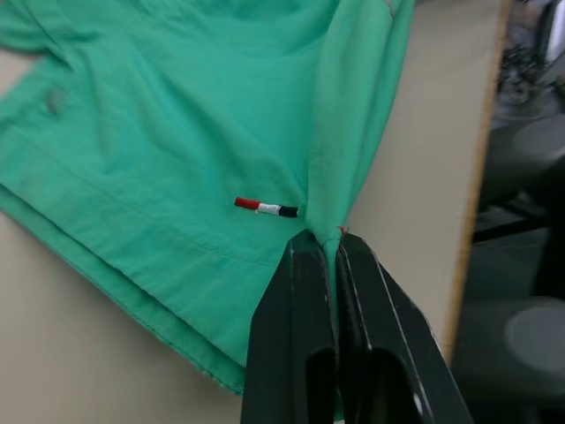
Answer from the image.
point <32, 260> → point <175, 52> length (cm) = 15.4
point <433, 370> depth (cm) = 5.6
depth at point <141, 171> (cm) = 17.5
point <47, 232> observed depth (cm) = 16.5
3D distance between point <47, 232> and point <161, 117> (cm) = 8.3
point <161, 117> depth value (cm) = 19.5
